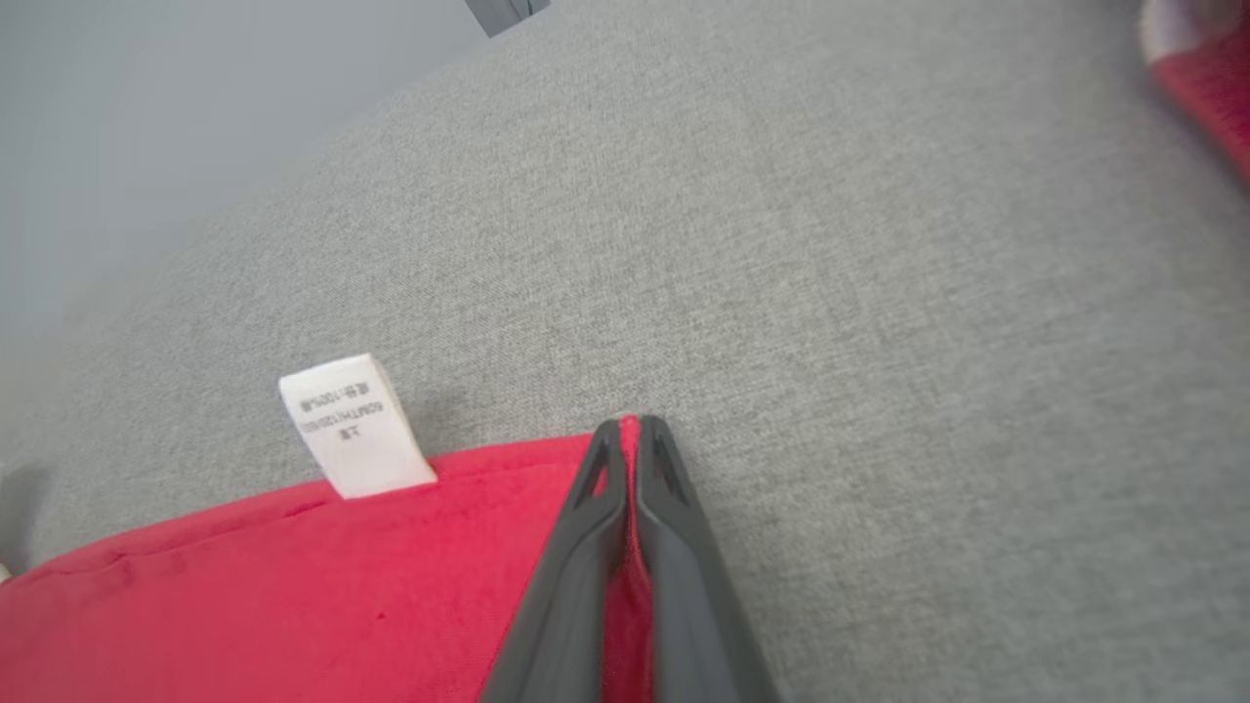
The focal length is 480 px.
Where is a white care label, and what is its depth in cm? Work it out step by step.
Location: (354, 429)
Opposite edges: (322, 364), (385, 492)
Size in pixels = √((385 - 322)² + (492 - 364)²) = 143 px
True size ≈ 3.2 cm
Depth = focal length × true size / size in pixels = 480 × 3.2 / 143 = 10.7 cm
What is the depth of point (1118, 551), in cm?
6.8
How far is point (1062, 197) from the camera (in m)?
0.089
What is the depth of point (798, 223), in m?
0.108
